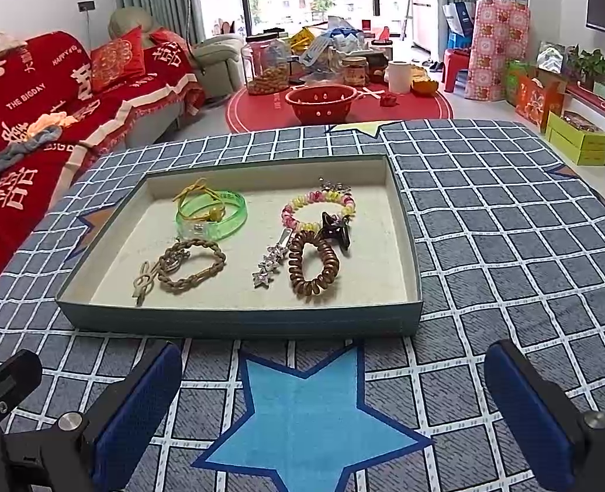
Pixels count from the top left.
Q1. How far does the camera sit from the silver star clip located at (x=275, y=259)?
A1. 0.298 metres

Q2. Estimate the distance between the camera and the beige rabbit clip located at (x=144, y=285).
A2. 0.292 metres

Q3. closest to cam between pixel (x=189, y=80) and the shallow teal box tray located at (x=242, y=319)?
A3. the shallow teal box tray located at (x=242, y=319)

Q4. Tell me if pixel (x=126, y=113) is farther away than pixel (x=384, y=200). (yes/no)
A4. yes

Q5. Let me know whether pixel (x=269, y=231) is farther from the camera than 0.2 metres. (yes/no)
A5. yes

